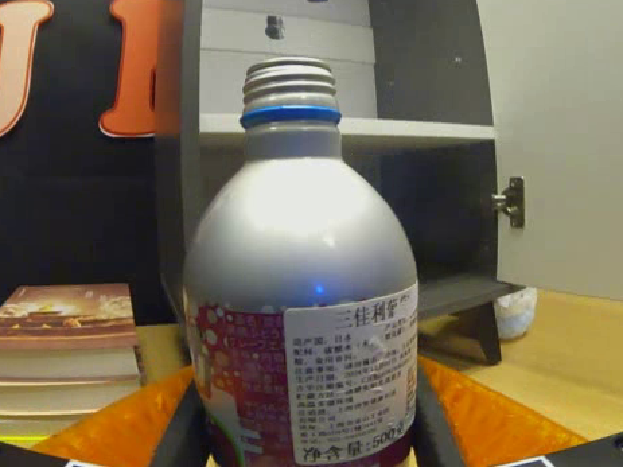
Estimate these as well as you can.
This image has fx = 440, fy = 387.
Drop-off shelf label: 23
- Report the depth value at the spot at [510, 339]. Give it in inches. Leave out the unit.
= 20.4
- Would you say the bottle at [304, 326] sits under 2 inches away from the camera? Return a boolean.
= false
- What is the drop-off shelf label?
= The drop-off shelf label is 23.
- depth from camera for the spot at [350, 429]
Give it in inches. Leave out the unit.
= 3.7
- For this image, is the spot at [455, 401] less than 2.6 inches away from the camera? Return a boolean.
= false
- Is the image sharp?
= No, it looks somewhat soft and grainy, and the small print is hard to read.
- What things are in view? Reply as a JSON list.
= ["silver bottle", "open cabinet", "stack of books", "orange letter-like shapes", "orange gripper fingers", "wooden surface"]
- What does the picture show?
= A silver, capless bottle with a printed white label is held in front of an open cabinet, with a stack of books to the left.
